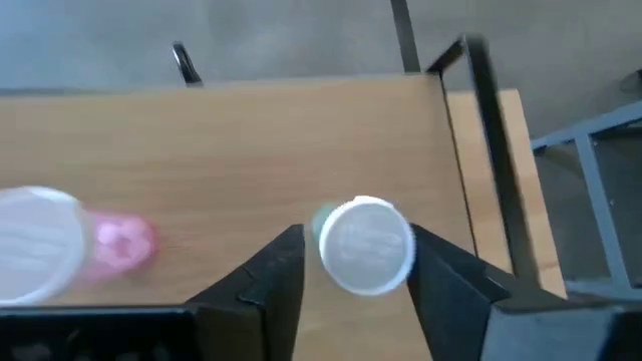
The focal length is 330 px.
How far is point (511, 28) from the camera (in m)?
1.44
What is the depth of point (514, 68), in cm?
140.4
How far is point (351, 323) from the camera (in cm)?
14.5
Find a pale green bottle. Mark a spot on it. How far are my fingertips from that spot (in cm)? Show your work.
Where the fingertips would meet: pixel (359, 236), depth ≈ 10.9 cm
Pale green bottle: pixel (363, 244), depth ≈ 8.8 cm
Forward = object depth - fingertip depth = 8.8 - 10.9 = -2.1 cm
Right of the fingertips ≈ -0.1 cm
Down from the fingertips ≈ -0.1 cm
Distance = √(forward² + right² + down²) = √((-2.1)² + (-0.1)² + (-0.1)²) = 2.1 cm
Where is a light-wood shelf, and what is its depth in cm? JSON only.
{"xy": [251, 140], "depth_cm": 15.5}
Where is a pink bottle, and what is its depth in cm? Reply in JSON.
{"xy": [50, 250], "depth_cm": 7.5}
